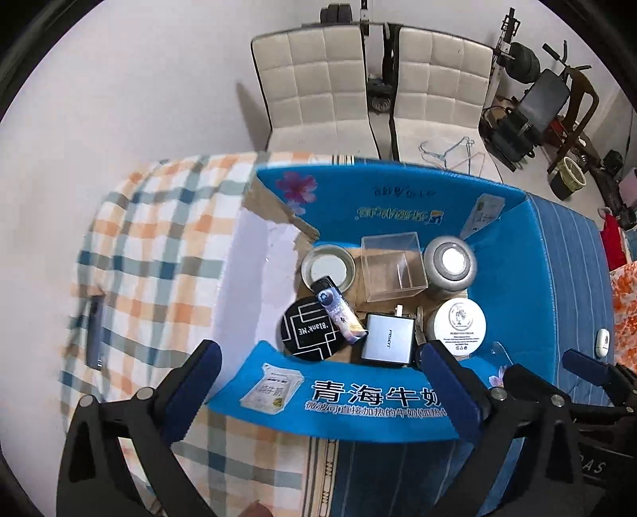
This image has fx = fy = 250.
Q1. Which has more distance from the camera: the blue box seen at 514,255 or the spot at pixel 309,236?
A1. the spot at pixel 309,236

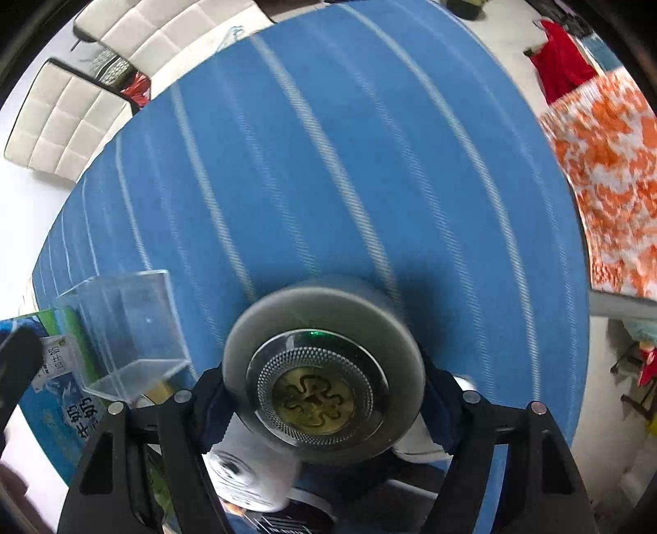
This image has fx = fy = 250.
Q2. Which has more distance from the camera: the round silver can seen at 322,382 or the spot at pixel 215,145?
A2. the spot at pixel 215,145

